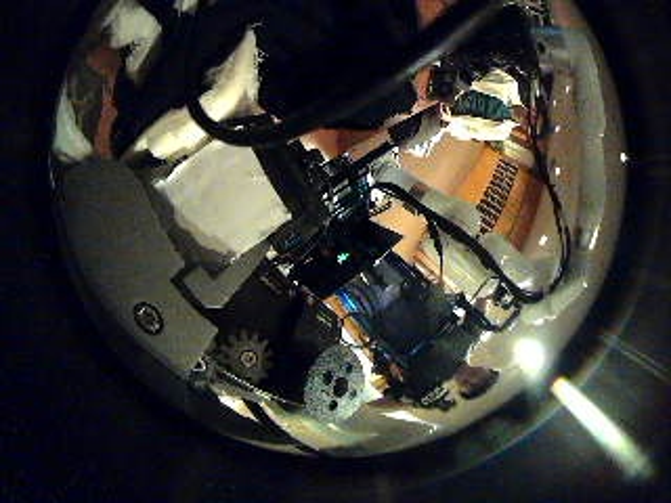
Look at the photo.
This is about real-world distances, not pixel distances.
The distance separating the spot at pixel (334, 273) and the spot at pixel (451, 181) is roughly 431.9cm.
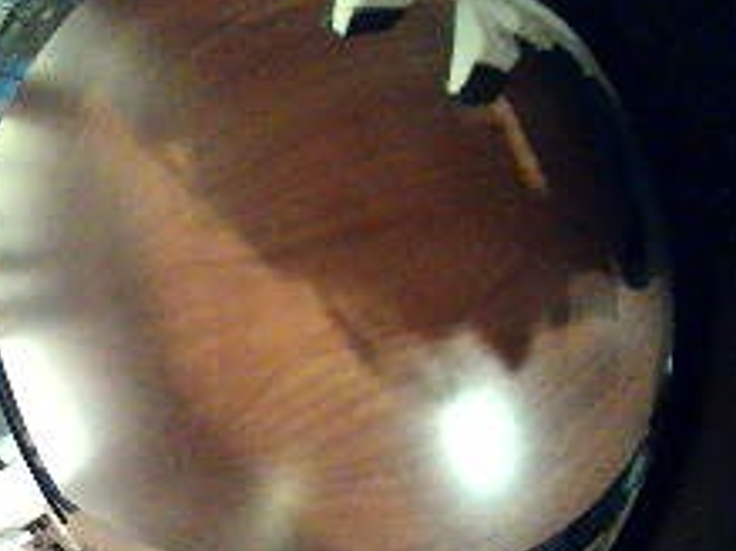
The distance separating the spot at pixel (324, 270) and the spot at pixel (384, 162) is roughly 4.2cm.
